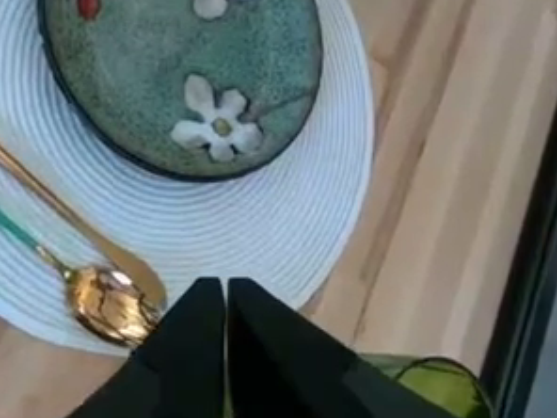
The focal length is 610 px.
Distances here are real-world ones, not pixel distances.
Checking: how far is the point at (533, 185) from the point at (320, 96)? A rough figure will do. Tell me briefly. I get 26 centimetres.
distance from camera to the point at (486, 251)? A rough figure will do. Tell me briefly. Its depth is about 59 centimetres.
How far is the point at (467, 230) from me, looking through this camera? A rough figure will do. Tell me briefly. Roughly 58 centimetres from the viewpoint.
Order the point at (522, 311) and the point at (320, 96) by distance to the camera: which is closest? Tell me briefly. The point at (320, 96) is the nearer one.
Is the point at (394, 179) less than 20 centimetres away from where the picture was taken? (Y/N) N
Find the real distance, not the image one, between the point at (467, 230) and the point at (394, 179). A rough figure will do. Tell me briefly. Looks like 9 centimetres.
